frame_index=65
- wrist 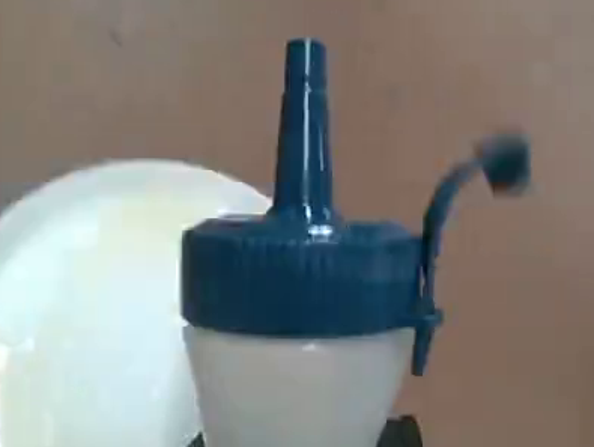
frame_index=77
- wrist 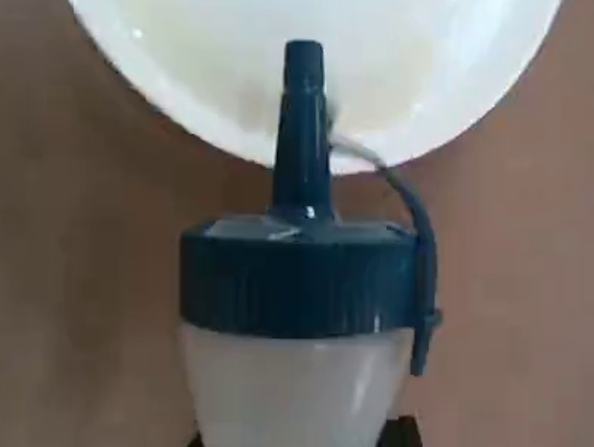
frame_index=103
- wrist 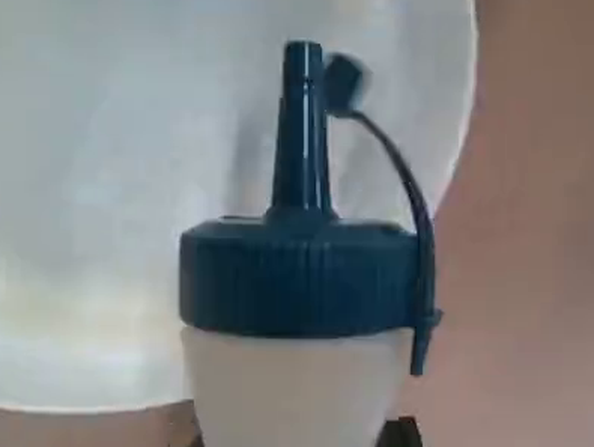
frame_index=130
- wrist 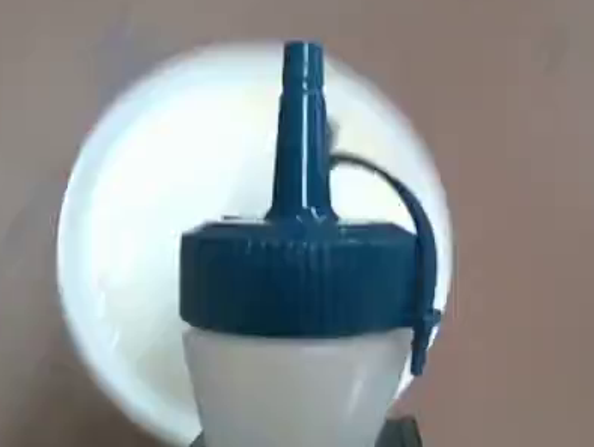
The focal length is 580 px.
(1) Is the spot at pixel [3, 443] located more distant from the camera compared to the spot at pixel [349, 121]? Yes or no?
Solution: No.
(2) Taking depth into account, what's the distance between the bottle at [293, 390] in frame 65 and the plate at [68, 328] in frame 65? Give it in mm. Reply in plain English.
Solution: Taking depth into account, the bottle at [293, 390] in frame 65 and the plate at [68, 328] in frame 65 are 186 millimetres apart.
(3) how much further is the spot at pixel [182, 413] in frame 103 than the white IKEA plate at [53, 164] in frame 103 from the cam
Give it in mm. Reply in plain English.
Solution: The difference in camera distance, the spot at pixel [182, 413] in frame 103 minus the white IKEA plate at [53, 164] in frame 103, is 75 millimetres.
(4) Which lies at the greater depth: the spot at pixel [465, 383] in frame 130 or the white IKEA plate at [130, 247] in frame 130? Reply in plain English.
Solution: Out of the spot at pixel [465, 383] in frame 130 and the white IKEA plate at [130, 247] in frame 130, the one further from the camera is the spot at pixel [465, 383] in frame 130.
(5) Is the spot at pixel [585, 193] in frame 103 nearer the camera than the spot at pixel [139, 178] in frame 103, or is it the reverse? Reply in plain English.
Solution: In the depth comparison of the spot at pixel [585, 193] in frame 103 and the spot at pixel [139, 178] in frame 103, the closer one is the spot at pixel [139, 178] in frame 103.
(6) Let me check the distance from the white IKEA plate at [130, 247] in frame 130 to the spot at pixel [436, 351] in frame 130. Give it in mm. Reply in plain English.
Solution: The spot at pixel [436, 351] in frame 130 lies at a distance from the white IKEA plate at [130, 247] in frame 130 of about 170 millimetres.
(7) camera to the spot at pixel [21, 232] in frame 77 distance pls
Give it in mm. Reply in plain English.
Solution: The distance between the lens and the spot at pixel [21, 232] in frame 77 is 204 millimetres.
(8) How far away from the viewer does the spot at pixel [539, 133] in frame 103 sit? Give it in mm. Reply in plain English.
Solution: The depth at the spot at pixel [539, 133] in frame 103 is 217 millimetres.
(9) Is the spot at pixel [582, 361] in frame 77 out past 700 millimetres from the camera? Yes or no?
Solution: No.
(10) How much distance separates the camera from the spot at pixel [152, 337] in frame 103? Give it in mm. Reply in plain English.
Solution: The distance between the camera and the spot at pixel [152, 337] in frame 103 comes out to 193 millimetres.
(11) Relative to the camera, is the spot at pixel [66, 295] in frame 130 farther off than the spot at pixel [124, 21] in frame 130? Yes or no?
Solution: No.
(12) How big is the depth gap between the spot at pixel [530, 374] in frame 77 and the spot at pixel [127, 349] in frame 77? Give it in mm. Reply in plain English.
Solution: How much farther the spot at pixel [530, 374] in frame 77 is than the spot at pixel [127, 349] in frame 77 from the camera: 71 millimetres.
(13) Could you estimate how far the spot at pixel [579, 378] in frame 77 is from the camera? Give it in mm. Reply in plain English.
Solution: The z-distance from the camera to the spot at pixel [579, 378] in frame 77 is 311 millimetres.
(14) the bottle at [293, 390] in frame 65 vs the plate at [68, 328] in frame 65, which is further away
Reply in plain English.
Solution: Of the bottle at [293, 390] in frame 65 and the plate at [68, 328] in frame 65, the one with the larger depth is the plate.
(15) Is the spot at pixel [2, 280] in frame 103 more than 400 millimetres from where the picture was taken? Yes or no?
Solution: No.
